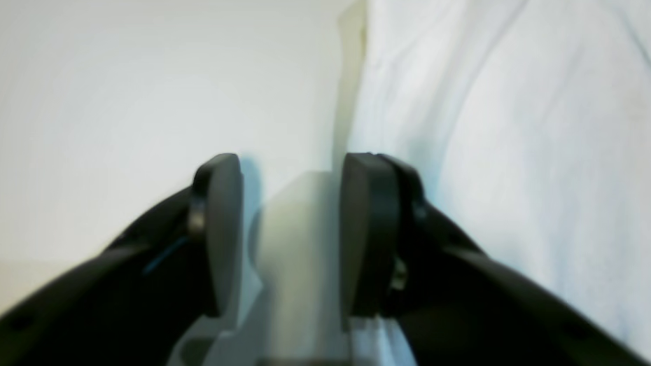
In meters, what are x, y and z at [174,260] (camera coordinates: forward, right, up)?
(0.083, -0.034, -0.017)

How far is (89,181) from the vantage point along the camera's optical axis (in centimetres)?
13.3

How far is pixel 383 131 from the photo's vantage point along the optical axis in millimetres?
141

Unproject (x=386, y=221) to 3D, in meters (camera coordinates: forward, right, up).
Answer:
(0.084, 0.013, -0.009)

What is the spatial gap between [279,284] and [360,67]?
9.0cm

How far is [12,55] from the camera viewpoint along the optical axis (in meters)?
0.139

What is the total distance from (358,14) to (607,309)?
14.2 cm

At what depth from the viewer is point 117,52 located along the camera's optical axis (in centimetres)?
14.4

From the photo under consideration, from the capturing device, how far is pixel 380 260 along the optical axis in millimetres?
87

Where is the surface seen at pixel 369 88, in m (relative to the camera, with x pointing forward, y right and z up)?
(0.149, 0.017, 0.036)

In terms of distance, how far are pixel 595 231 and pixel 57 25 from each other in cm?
21.4

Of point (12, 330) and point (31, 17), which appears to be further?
point (31, 17)

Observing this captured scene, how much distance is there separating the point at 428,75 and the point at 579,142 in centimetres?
6.0

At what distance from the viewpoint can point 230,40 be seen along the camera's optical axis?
151 millimetres

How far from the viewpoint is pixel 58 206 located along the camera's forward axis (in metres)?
0.130

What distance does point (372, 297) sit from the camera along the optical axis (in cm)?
9.3

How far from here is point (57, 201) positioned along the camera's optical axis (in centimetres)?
13.0

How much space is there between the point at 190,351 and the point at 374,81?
0.120m

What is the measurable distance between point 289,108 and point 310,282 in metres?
0.066

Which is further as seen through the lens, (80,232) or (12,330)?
(80,232)
